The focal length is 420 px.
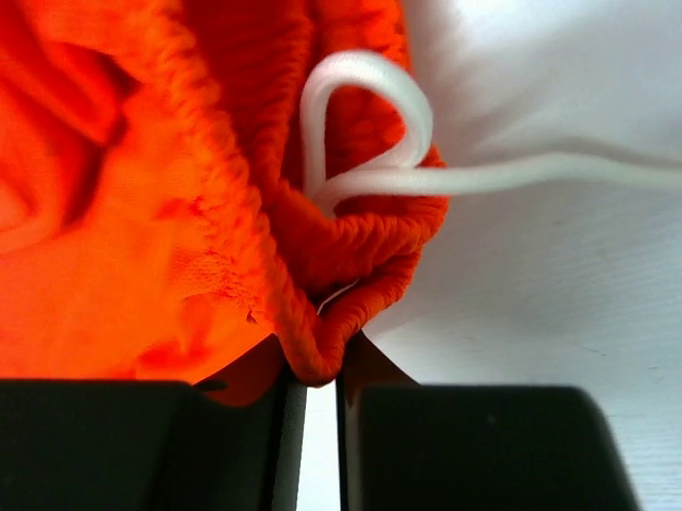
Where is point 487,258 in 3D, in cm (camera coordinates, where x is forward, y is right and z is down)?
(15.8, 5.6, -0.1)

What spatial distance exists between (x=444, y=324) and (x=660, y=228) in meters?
0.084

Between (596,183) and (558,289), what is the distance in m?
0.041

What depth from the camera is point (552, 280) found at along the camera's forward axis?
0.153m

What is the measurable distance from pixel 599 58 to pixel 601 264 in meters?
0.067

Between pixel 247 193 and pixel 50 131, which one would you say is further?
pixel 50 131

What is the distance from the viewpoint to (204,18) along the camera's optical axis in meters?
0.123

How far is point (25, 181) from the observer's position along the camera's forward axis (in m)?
0.182

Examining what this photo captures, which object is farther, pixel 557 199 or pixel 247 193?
pixel 557 199

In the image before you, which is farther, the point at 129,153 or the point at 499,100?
the point at 129,153

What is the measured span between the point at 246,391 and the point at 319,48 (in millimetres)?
105

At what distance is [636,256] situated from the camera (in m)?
0.137

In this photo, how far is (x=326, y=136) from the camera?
0.135 meters

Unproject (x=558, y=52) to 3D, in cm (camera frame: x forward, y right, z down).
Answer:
(12.0, 6.3, -6.1)

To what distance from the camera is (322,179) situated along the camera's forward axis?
0.134 metres

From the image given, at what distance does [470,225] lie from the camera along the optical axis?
15.5 centimetres

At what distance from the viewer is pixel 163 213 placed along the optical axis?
0.560ft

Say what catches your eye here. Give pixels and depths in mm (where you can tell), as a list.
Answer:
- white drawstring [361,101]: 129 mm
- gathered elastic waistband [218,202]
